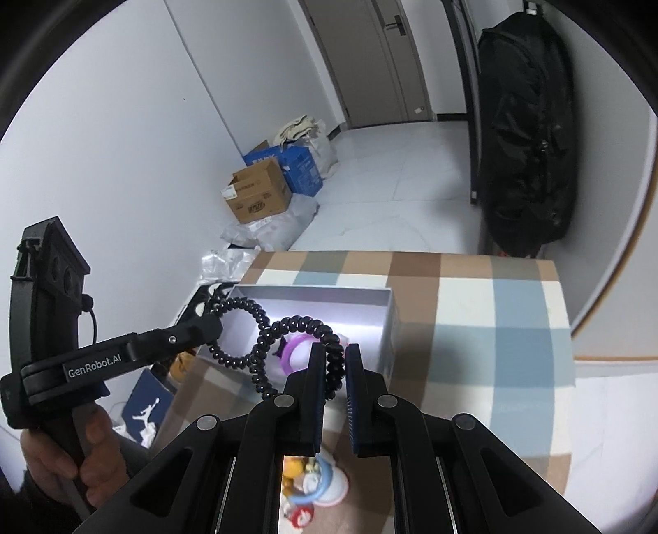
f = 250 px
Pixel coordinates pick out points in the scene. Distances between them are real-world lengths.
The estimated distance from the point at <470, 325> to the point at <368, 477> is 16.9 cm.
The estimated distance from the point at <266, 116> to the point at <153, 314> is 130.5 cm.
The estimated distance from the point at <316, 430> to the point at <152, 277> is 106.1 cm.
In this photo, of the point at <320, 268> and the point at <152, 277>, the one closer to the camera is the point at <320, 268>.
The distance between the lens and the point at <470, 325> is 22.3 cm.
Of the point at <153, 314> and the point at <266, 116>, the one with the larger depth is the point at <266, 116>.
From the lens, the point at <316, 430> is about 6.7 cm away.
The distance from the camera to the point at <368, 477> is 16.2 cm.
